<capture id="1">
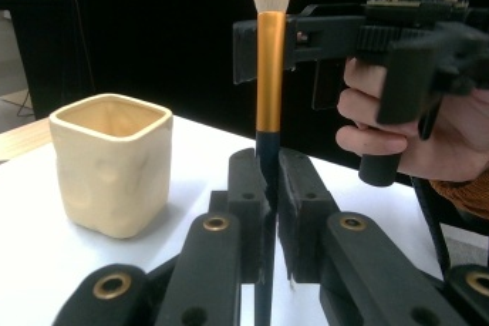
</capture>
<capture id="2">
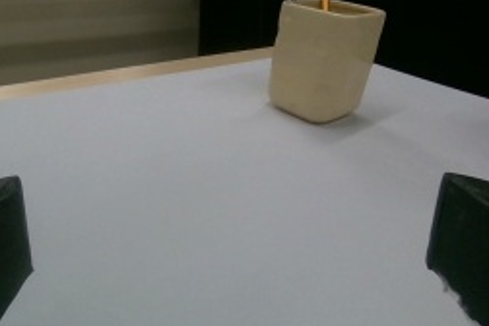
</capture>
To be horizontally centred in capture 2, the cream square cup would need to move left.
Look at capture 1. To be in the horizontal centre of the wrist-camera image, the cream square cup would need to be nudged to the right.
